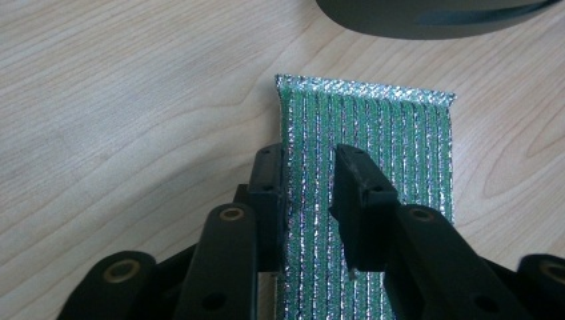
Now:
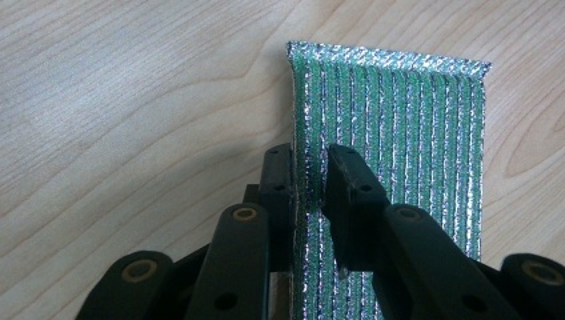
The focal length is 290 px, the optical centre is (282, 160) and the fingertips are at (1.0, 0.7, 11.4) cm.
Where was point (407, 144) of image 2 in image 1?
[380, 161]
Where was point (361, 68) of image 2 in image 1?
[338, 96]
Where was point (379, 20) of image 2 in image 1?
[357, 59]
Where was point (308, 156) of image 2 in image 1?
[291, 168]
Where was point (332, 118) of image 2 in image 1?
[312, 136]
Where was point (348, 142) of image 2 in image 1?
[327, 157]
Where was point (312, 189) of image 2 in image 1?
[294, 197]
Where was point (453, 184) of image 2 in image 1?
[426, 198]
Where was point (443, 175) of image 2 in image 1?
[415, 190]
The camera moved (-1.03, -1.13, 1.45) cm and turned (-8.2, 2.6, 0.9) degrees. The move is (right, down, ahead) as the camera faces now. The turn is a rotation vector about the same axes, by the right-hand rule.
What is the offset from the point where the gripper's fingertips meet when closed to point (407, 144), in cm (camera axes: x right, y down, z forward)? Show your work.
In image 1: (380, 161)
Lens distortion: small
With the camera's turn undone = (380, 161) rotated by (8.2, -2.6, -0.9) degrees = (366, 118)
Shift in x = 366 - 407 = -41 px
Pixels from centre = 366 - 282 = 84 px
Depth = (focal length × move right - pixels from centre × move ahead) / shift = (290 × (-1.03) - 84 × 1.45) / (-41) = (-298.7 - 121.8) / (-41) = -420.5 / (-41) = 10.3 cm
Right of the camera = (x - centre x) × depth / focal length = (407 - 282) × 10.3 / 290 = 4.4 cm
Down from the camera = (y - centre y) × depth / focal length = (144 - 160) × 10.3 / 290 = -0.6 cm
From the fingertips = (right, down, depth) - fingertips = (4.4, -0.6, 10.3) - (1.0, 0.7, 11.4) = (3.4, -1.3, -1.1) cm
Would closing now pinch that exact spot? maybe
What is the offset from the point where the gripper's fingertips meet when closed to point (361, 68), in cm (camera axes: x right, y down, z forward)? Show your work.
In image 1: (338, 96)
Lens distortion: small
With the camera's turn undone = (338, 96) rotated by (8.2, -2.6, -0.9) degrees = (325, 51)
Shift in x = 325 - 361 = -36 px
Pixels from centre = 325 - 282 = 43 px
Depth = (focal length × move right - pixels from centre × move ahead) / shift = (290 × (-1.03) - 43 × 1.45) / (-36) = (-298.7 - 62.35) / (-36) = -361.05 / (-36) = 10.0 cm
Right of the camera = (x - centre x) × depth / focal length = (361 - 282) × 10.0 / 290 = 2.7 cm
Down from the camera = (y - centre y) × depth / focal length = (68 - 160) × 10.0 / 290 = -3.2 cm
From the fingertips = (right, down, depth) - fingertips = (2.7, -3.2, 10.0) - (1.0, 0.7, 11.4) = (1.7, -3.9, -1.4) cm
Would closing now pinch that exact spot? no
